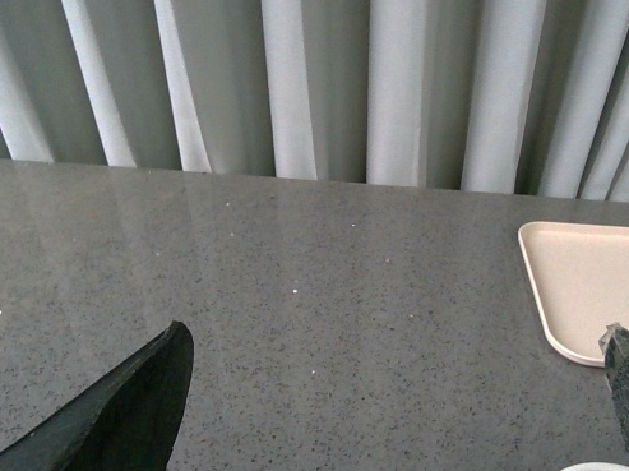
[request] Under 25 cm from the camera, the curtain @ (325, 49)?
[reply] no
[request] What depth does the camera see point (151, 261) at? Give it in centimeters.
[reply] About 55.1 cm.
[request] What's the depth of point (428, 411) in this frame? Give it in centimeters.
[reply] Around 36.6 cm.
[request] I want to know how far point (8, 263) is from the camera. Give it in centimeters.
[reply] Depth: 55.8 cm.
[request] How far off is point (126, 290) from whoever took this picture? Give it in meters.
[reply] Around 0.508 m.
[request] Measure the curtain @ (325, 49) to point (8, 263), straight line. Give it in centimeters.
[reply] Around 42.5 cm, point to point.
